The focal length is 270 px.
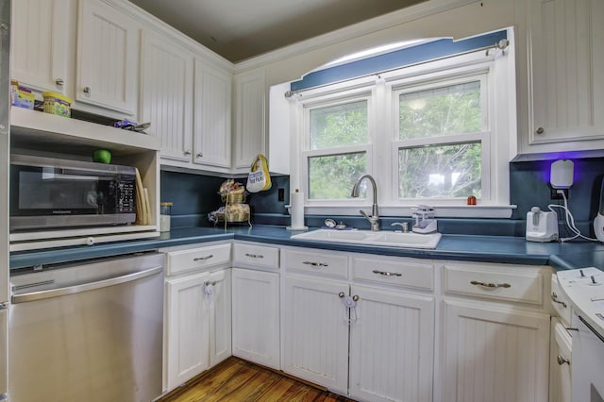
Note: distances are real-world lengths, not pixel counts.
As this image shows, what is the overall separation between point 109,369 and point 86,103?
4.42ft

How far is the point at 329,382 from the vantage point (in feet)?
4.89

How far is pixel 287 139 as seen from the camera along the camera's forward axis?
7.81 ft

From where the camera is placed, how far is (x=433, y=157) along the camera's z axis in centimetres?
192

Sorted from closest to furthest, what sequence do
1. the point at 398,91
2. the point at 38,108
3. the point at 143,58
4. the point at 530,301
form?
the point at 530,301
the point at 38,108
the point at 143,58
the point at 398,91

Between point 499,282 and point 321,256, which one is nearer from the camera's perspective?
point 499,282

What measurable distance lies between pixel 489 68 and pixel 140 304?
96.8 inches

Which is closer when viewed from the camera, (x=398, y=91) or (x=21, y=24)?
(x=21, y=24)

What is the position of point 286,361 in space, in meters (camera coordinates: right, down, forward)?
(-0.09, 0.97, 1.63)

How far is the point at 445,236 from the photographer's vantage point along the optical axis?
1691 millimetres

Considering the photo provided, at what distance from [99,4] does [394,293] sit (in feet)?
7.24

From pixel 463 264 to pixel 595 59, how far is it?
1.16 meters

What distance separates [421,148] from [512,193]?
623mm

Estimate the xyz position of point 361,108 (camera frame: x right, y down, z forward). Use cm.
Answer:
(49, -75, 220)

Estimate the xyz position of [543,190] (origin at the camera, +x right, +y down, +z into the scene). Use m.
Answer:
(1.40, -0.06, 1.56)

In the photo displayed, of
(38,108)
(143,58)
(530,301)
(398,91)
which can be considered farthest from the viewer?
(398,91)

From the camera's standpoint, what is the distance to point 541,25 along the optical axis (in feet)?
4.47

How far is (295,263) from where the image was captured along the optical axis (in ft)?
5.22

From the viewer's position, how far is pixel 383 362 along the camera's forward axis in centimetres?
135

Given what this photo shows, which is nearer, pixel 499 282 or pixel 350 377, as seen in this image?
pixel 499 282

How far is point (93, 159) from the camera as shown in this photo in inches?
61.3

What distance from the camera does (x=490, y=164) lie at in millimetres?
1742

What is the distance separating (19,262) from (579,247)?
2.36 m
